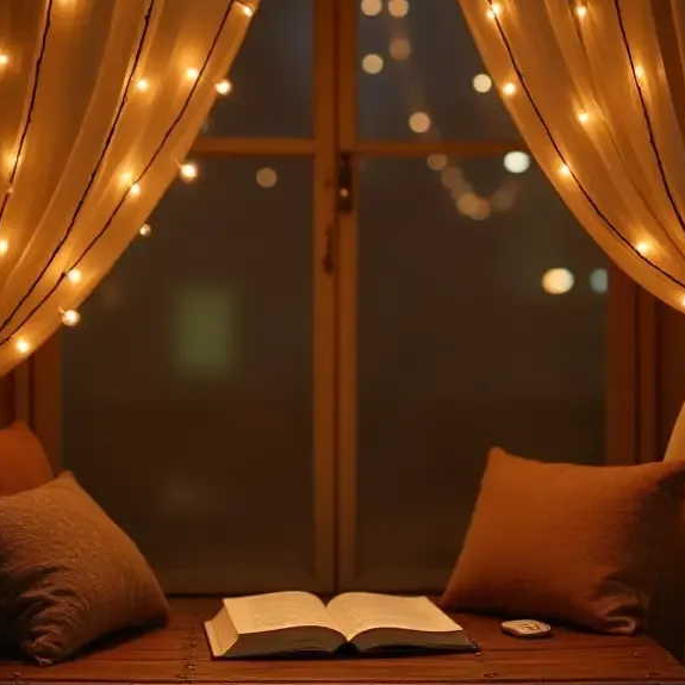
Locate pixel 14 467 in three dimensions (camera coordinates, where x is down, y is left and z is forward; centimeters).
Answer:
(24, 64, 277)

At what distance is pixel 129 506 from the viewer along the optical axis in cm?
331

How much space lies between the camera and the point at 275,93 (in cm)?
329

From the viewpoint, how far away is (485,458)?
3.35 meters

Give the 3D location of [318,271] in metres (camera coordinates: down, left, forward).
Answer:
(-0.16, 0.05, 3.23)

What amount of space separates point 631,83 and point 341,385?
94 cm

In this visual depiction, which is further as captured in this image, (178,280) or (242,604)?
(178,280)

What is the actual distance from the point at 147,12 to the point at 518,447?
1313mm

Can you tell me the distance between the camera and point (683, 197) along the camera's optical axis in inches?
109

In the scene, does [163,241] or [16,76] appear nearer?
[16,76]

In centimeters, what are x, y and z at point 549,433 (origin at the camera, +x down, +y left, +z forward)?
(21, -48, 333)

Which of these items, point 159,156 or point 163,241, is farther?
point 163,241

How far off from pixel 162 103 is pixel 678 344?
123 cm

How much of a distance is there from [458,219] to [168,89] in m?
0.83

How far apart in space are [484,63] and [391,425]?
2.78 feet

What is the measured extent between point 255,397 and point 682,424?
987 millimetres

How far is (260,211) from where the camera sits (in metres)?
3.29

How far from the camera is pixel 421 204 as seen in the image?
3.30 metres

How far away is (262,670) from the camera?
251cm

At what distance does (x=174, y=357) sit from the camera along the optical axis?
3308 mm

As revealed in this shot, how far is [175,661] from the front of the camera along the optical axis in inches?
101
